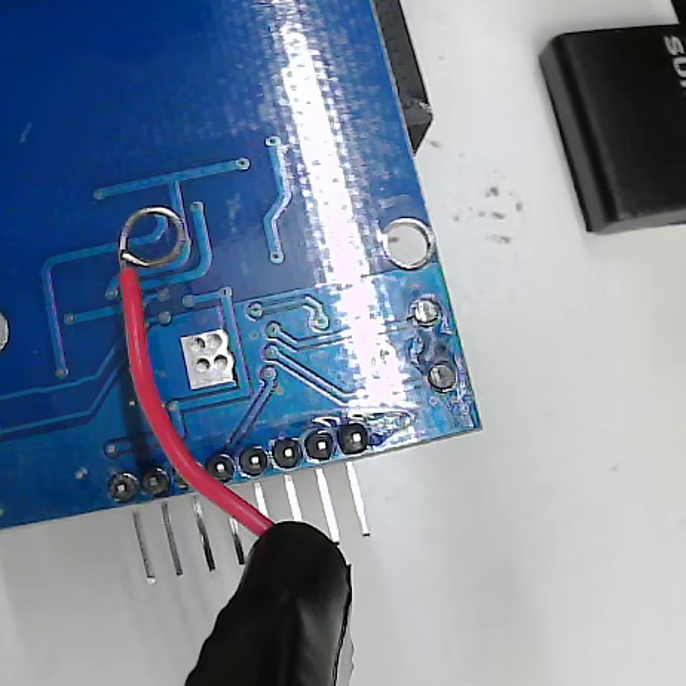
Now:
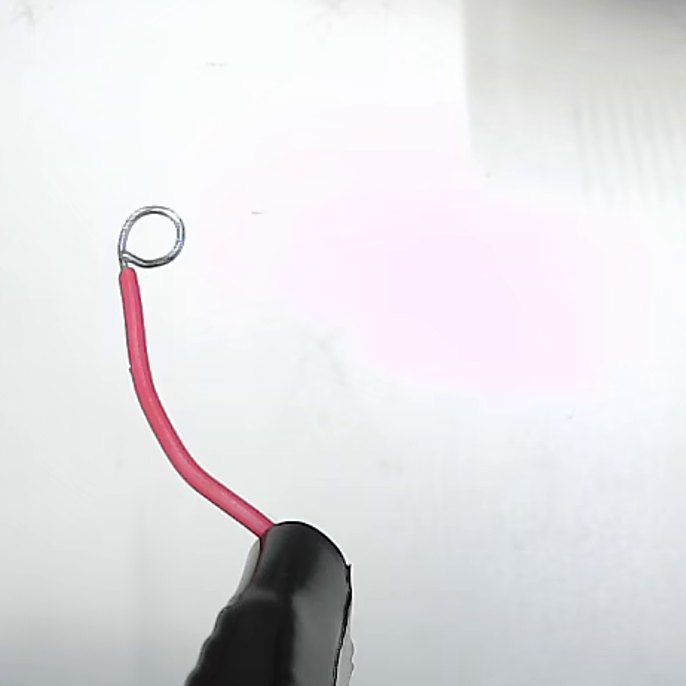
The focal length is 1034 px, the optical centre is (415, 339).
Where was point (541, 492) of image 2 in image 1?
out of view
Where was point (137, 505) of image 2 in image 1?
out of view
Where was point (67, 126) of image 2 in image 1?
out of view
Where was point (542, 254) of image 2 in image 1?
out of view
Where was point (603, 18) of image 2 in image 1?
out of view
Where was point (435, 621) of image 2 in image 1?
out of view
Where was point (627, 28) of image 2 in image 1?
out of view
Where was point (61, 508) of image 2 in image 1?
out of view
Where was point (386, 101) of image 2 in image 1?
out of view
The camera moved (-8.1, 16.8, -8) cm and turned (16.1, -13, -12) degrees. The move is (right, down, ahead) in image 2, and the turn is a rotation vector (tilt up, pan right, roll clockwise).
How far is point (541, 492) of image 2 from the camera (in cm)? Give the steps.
Match in image 1: out of view, so can't triangulate
Estimated depth ≈ 16.2 cm
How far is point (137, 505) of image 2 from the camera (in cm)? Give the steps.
Match in image 1: out of view, so can't triangulate
Estimated depth ≈ 15.9 cm
